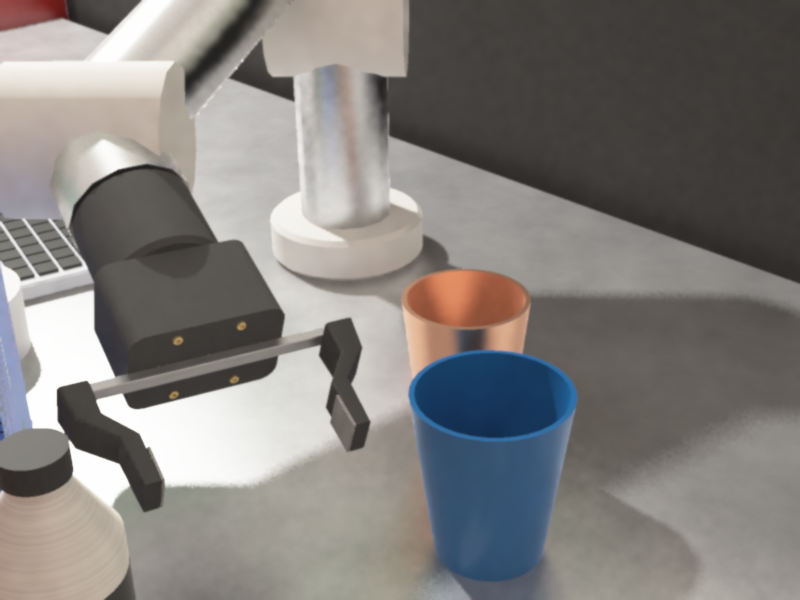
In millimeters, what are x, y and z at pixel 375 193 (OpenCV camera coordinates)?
(-20, -85, 943)

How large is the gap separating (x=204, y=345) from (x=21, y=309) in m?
0.291

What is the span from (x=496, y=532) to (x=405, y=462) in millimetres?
128

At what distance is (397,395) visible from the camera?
0.794 meters

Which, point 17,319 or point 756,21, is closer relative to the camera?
point 17,319

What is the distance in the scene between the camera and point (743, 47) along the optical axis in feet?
3.011

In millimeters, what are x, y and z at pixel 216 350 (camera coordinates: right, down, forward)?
(-95, 26, 611)

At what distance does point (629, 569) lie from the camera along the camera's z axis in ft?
2.092

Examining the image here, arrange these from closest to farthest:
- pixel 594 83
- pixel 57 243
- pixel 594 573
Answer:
1. pixel 594 573
2. pixel 57 243
3. pixel 594 83

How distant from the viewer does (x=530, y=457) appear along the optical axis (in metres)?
0.583

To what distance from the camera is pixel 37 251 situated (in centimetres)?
96.1

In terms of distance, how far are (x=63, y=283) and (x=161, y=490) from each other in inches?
16.76

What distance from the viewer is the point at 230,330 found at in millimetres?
605

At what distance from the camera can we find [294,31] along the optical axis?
0.861 meters

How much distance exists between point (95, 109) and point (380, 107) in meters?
0.292

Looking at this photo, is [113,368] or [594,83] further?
[594,83]

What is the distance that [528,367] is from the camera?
0.642 meters
